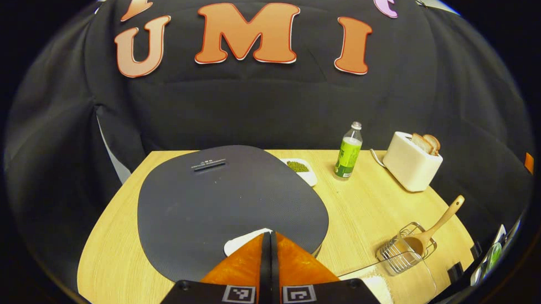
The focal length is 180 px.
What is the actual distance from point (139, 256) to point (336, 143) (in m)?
0.87

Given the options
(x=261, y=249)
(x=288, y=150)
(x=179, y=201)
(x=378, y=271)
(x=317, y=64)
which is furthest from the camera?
(x=288, y=150)

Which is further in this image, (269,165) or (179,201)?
(269,165)

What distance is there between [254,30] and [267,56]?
129mm

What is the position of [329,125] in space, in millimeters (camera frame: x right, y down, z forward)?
(257, -133, 730)

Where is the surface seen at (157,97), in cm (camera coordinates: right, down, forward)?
(-47.7, -27.4, 60.9)

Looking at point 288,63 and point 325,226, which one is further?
point 288,63

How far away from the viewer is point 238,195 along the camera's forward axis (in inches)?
8.03

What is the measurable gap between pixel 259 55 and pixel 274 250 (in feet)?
2.10

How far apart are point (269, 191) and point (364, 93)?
68.7 centimetres

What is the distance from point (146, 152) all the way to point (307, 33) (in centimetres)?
108.0

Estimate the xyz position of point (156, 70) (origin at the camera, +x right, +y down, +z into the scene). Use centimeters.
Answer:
(-45.4, -38.5, 53.1)

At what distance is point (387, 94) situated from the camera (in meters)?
0.64

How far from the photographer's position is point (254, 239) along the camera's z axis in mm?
127

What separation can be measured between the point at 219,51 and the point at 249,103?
10.28 inches

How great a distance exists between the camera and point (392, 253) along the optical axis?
0.754 ft

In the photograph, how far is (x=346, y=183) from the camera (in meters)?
0.53

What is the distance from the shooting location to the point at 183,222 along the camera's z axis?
0.525ft

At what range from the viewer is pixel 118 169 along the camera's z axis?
0.78 metres

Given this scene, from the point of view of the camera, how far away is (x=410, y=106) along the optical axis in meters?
0.67

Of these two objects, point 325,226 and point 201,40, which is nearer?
point 325,226

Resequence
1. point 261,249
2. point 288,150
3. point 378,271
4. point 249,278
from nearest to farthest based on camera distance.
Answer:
point 249,278, point 261,249, point 378,271, point 288,150

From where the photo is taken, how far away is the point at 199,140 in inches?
29.01
